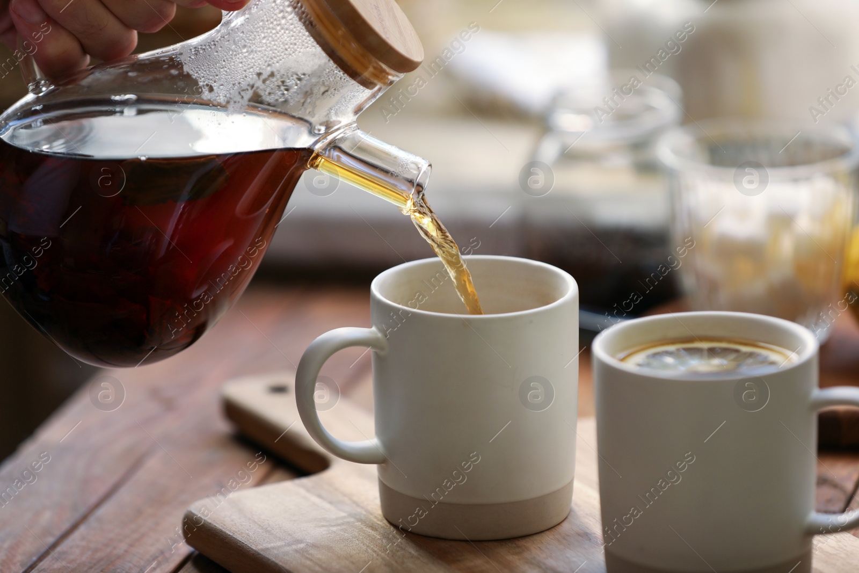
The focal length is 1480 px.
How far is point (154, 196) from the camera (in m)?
0.55
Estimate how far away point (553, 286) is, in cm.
60.1
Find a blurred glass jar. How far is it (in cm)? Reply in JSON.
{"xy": [605, 193], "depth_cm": 84.2}
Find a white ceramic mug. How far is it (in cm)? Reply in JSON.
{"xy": [466, 398], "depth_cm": 56.3}
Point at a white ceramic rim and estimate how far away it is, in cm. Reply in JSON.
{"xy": [699, 377], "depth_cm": 50.9}
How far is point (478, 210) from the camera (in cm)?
96.4
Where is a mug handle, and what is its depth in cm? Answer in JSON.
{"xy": [309, 387], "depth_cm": 58.1}
